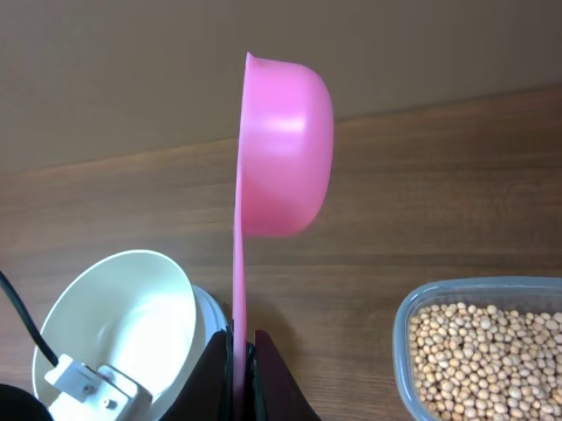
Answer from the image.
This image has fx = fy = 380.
In this image, is the pale tan beans at (505, 358) over 500 millimeters away from the camera? Return JSON.
Answer:
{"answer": false}
How much more depth does point (509, 74) have than point (495, 237)? Give it in mm. A rough figure will do. Return JSON.
Answer:
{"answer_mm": 87}
Tell me the depth offset from point (185, 345) to point (413, 39). Give it in mm. A rough figure will do. Return JSON.
Answer:
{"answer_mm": 87}
depth of point (130, 229)
Give it in mm. A rough figure will do. Return JSON.
Answer:
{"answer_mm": 542}
Distance between the pale tan beans at (505, 358) and point (130, 229) please
Give it in mm. A rough figure will do. Return JSON.
Answer:
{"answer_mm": 465}
Let me know whether point (335, 308) is farther from the camera than 180 millimeters. Return JSON.
Answer:
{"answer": true}
